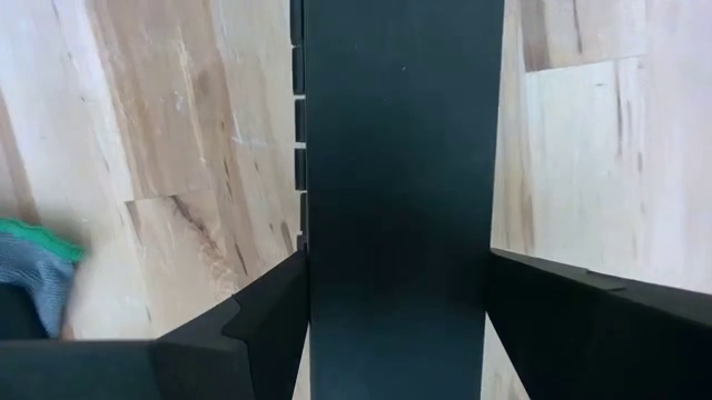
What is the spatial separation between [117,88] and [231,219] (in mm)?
75

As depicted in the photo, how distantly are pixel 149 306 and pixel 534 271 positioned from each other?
170 millimetres

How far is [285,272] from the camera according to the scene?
3.44 inches

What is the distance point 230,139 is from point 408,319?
0.11 m

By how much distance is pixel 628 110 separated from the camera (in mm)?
138

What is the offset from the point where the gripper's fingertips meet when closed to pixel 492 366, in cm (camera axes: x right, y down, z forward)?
(5.0, 5.6, 5.3)

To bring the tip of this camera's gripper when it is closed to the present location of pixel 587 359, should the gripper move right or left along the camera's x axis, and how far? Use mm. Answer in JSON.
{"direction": "right", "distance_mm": 28}

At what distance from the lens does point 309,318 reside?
9.5cm

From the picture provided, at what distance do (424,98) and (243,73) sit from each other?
0.09 m

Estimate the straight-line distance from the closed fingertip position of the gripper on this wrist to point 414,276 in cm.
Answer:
1.8

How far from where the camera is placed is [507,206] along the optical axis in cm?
14.9

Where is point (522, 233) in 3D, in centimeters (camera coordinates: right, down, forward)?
(6.9, 1.3, 15.0)

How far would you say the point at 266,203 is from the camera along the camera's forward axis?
15.7 centimetres

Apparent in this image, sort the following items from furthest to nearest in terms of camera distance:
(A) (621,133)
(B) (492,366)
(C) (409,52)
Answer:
(B) (492,366) > (A) (621,133) > (C) (409,52)

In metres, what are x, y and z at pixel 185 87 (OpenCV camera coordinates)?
(-0.073, -0.049, 0.151)

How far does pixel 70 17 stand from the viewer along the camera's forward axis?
15.0 centimetres

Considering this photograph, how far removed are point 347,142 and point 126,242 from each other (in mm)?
137

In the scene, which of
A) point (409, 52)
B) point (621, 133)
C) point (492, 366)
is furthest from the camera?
point (492, 366)

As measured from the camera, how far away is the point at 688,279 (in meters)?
0.15

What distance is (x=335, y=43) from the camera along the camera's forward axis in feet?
0.27

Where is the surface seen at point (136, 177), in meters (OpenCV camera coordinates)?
(-0.099, -0.011, 0.160)

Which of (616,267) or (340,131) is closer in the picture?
(340,131)

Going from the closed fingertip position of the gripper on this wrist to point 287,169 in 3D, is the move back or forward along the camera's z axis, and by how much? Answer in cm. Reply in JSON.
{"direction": "forward", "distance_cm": 4.5}

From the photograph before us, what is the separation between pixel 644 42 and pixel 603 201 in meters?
0.06

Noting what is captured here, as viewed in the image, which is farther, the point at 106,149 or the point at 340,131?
the point at 106,149

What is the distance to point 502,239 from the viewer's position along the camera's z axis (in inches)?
5.96

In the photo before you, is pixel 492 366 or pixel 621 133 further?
pixel 492 366
